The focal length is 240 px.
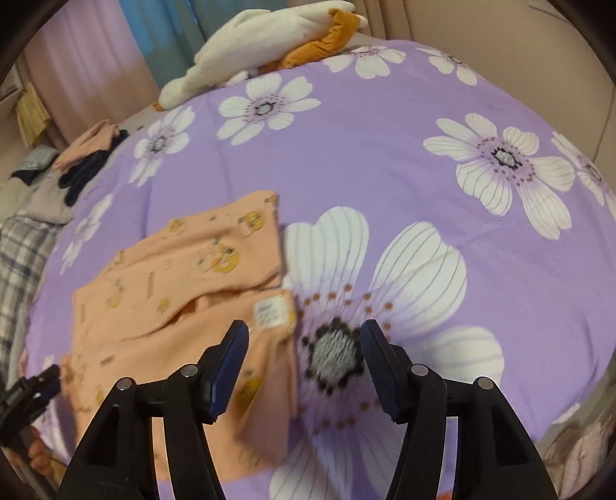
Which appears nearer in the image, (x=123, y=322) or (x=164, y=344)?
(x=164, y=344)

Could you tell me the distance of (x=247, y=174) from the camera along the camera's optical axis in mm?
301

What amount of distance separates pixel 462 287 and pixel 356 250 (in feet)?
0.297

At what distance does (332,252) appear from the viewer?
0.196 meters

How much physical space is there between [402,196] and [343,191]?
0.196 ft

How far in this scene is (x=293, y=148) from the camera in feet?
1.018

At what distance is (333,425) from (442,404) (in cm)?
9.0

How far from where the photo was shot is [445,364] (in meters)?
0.125

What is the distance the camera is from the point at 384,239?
0.621ft

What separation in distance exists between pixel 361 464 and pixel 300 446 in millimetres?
40

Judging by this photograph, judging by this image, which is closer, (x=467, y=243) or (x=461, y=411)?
(x=461, y=411)

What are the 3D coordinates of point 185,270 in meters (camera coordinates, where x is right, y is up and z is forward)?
(-0.117, -0.006, 0.207)

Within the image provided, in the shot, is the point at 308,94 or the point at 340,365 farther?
the point at 308,94

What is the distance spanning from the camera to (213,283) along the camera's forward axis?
17.9 centimetres

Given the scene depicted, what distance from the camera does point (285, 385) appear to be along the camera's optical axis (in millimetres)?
137

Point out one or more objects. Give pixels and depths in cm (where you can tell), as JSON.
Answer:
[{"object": "white care label", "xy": [272, 313], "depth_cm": 16.1}, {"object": "plaid bedding", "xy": [19, 260]}]

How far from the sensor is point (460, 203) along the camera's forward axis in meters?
0.188

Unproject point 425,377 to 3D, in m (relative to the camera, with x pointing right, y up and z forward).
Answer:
(0.041, -0.040, 0.069)
